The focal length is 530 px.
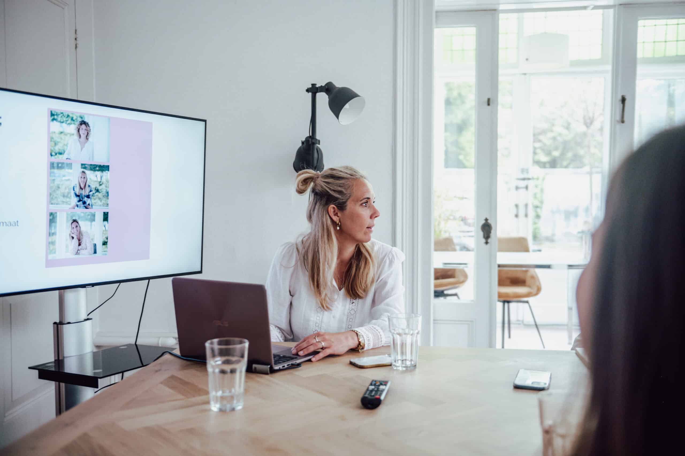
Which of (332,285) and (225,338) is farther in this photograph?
(332,285)

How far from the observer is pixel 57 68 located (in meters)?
2.55

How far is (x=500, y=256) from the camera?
451cm

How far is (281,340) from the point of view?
188 centimetres

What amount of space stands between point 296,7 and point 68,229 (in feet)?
5.24

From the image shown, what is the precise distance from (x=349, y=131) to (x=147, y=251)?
1163 millimetres

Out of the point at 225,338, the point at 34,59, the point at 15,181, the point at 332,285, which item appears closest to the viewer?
the point at 225,338

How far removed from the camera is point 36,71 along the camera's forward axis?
2369mm

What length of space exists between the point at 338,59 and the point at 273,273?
4.12ft

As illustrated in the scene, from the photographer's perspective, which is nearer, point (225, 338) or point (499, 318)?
point (225, 338)

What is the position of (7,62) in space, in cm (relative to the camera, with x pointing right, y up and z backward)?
(-136, 67, -217)

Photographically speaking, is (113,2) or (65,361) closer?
(65,361)

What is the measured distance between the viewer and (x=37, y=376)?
2379 mm

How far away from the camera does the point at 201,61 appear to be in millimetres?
2787

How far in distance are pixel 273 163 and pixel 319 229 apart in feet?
2.59

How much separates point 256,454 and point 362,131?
2034 mm

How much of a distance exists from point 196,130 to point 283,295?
83cm

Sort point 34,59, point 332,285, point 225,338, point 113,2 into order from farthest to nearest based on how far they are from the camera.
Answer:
point 113,2 > point 34,59 > point 332,285 > point 225,338

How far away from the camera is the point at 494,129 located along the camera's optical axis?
296 cm

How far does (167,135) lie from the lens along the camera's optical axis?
2.14 metres

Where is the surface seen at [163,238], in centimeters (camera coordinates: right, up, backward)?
(-72, -4, -215)

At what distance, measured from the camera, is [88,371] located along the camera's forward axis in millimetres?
1699

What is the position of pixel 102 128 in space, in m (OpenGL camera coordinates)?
(-0.86, 0.36, -1.91)
